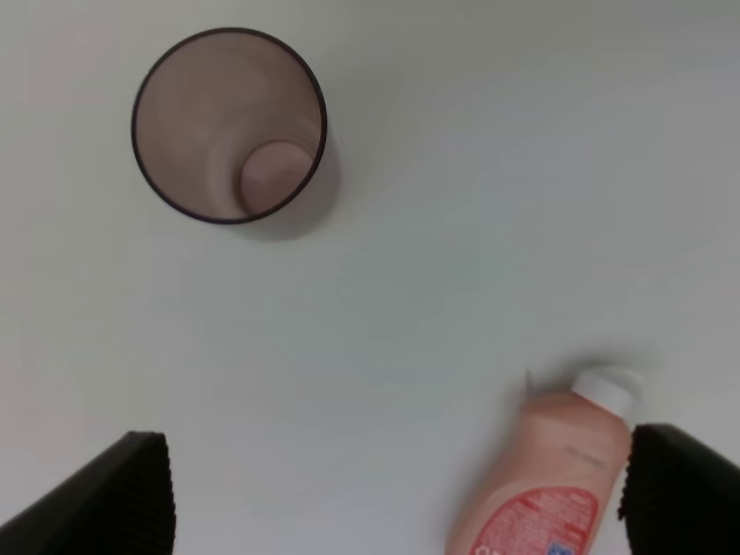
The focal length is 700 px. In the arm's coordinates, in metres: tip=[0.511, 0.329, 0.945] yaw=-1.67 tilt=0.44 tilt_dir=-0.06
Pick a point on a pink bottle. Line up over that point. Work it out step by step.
Pink bottle: at (540, 505)
Where the gripper would land: (388, 359)
Gap right in the image ≈ 0.064 m
Gap up in the image ≈ -0.061 m
Image right, in the arm's axes = (cos(yaw), sin(yaw)) = (cos(-1.67), sin(-1.67)) = (-0.099, -0.995)
Image up, in the arm's axes = (-sin(yaw), cos(yaw)) = (0.995, -0.099)
Move = gap right · image right + gap up · image up = 0.064 · (-0.099, -0.995) + (-0.061) · (0.995, -0.099) = (-0.067, -0.058) m
Goal = tip + move = (0.511, 0.329) + (-0.067, -0.058) = (0.444, 0.271) m
Distance to move = √((-0.067)² + (-0.058)²) = 0.089 m
Lined up before moving (within 0.02 m)? 0.089 ≥ 0.02, so no
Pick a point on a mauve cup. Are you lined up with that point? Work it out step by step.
Mauve cup: at (229, 120)
Where the gripper would land: (388, 359)
Gap right in the image ≈ -0.070 m
Gap up in the image ≈ 0.108 m
Image right, in the arm's axes = (cos(yaw), sin(yaw)) = (cos(-1.67), sin(-1.67)) = (-0.099, -0.995)
Image up, in the arm's axes = (-sin(yaw), cos(yaw)) = (0.995, -0.099)
Move = gap right · image right + gap up · image up = -0.070 · (-0.099, -0.995) + 0.108 · (0.995, -0.099) = (0.114, 0.059) m
Goal = tip + move = (0.511, 0.329) + (0.114, 0.059) = (0.625, 0.388) m
Distance to move = √(0.114² + 0.059²) = 0.128 m
Lined up (within 0.02 m)? 0.128 ≥ 0.02, so no
